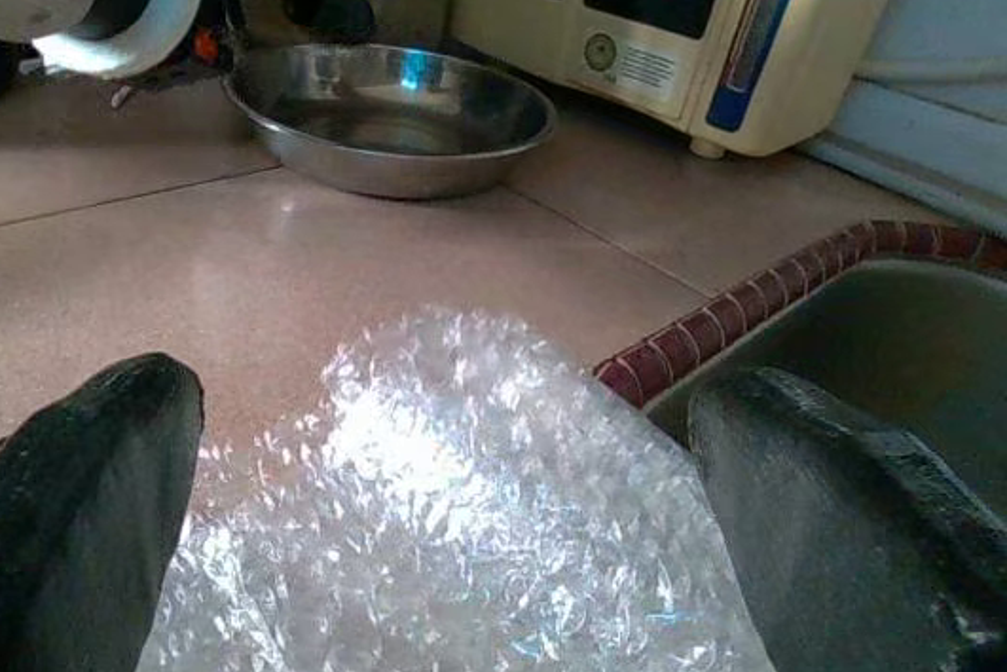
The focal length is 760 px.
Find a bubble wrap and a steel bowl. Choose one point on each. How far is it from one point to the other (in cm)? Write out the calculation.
Bubble wrap: at (457, 597), depth ~ 13.6 cm
Steel bowl: at (372, 120), depth ~ 40.3 cm
Gap in the image plane ~ 16.6 cm
Depth gap = 40.3 - 13.6 = 26.7 cm
Distance = sqrt(gap in the image plane**2 + depth gap**2) = sqrt(16.6**2 + 26.7**2) = 31.4 cm
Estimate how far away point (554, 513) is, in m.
0.15
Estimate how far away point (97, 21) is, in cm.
27.1
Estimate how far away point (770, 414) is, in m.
0.08
